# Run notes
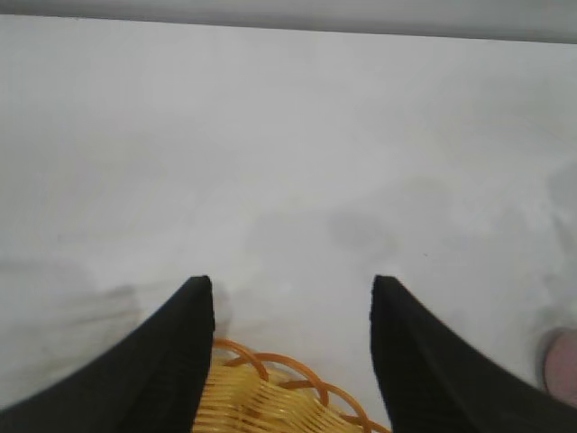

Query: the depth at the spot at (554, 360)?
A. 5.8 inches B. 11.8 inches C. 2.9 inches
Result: B.
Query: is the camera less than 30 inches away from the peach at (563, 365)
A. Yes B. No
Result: A.
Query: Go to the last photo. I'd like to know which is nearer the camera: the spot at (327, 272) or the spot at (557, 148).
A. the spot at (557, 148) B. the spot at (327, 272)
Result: B.
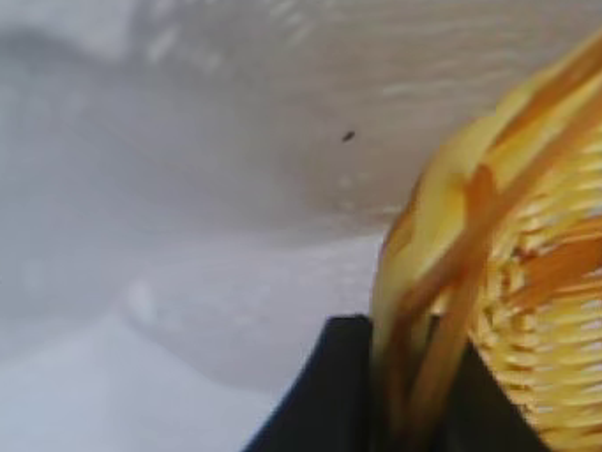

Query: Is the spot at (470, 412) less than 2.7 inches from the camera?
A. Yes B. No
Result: B.
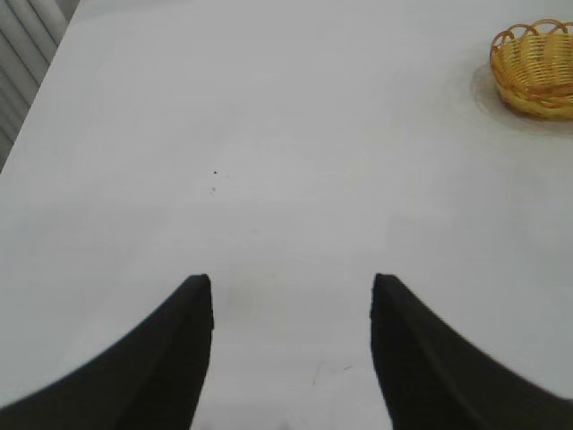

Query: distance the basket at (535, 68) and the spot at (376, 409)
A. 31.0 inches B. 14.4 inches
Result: B.
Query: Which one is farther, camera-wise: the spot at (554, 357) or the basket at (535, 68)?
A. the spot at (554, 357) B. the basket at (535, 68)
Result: B.
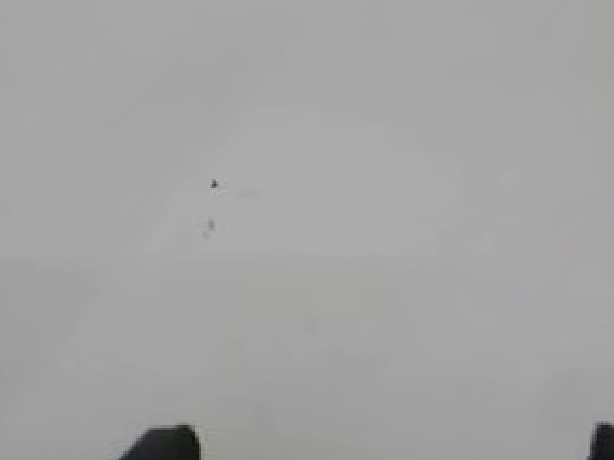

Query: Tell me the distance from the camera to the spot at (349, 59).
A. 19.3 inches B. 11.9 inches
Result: A.
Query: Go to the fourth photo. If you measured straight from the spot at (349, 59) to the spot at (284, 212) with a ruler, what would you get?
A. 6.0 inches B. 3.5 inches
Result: B.
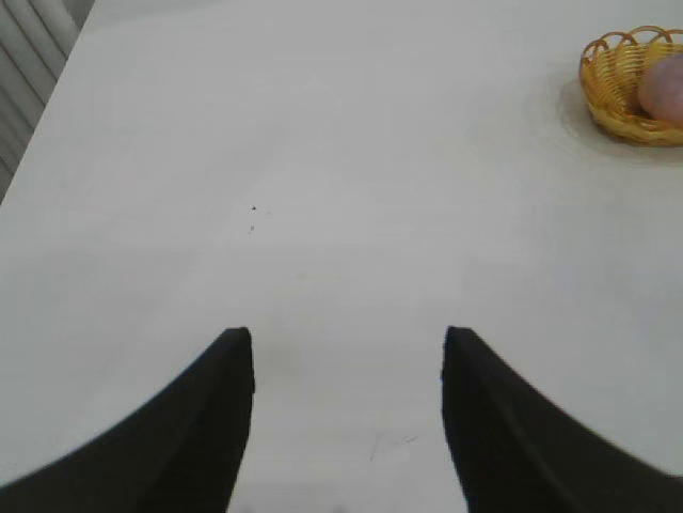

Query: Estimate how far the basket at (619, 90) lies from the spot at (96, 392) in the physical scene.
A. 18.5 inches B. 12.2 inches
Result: A.
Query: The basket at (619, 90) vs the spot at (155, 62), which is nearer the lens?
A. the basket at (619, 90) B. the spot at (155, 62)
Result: A.
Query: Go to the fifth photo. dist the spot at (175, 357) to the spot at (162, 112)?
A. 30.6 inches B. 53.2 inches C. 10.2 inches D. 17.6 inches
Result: C.
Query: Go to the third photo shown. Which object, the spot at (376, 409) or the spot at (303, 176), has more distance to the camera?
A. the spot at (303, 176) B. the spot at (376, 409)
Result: A.
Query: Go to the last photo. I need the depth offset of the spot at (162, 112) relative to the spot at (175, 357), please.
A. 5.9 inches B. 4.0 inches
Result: A.
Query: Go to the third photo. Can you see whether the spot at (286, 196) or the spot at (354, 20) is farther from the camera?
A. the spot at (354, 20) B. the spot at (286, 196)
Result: A.
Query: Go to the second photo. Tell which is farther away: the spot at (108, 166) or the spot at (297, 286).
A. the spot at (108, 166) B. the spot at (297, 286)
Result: B.
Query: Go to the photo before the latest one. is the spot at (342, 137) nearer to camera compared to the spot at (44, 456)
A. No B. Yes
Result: A.
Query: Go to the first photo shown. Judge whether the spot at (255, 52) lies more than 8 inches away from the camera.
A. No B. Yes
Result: B.
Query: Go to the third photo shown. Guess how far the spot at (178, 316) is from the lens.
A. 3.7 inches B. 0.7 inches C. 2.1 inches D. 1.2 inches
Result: A.
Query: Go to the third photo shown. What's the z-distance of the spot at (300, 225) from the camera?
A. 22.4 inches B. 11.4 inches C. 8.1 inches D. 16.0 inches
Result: D.
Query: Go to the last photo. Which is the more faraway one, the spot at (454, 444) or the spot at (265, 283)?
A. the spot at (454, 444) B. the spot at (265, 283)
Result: B.
